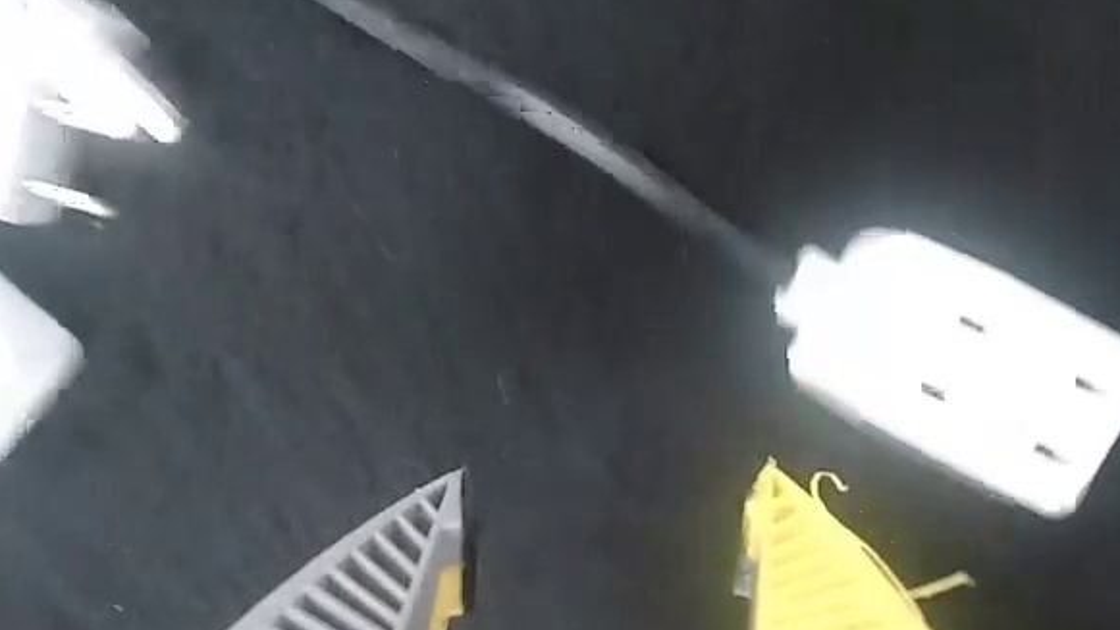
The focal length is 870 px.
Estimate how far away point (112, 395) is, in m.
0.160
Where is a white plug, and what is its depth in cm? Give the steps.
Location: (922, 341)
Edges: (794, 276), (1112, 441)
Span in pixels = √((1112 - 794)² + (441 - 276)²) = 358 px
True span ≈ 6.0 cm
Depth = focal length × true span / span in pixels = 870 × 6.0 / 358 = 14.6 cm
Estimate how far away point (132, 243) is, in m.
0.156
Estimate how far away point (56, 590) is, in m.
0.165
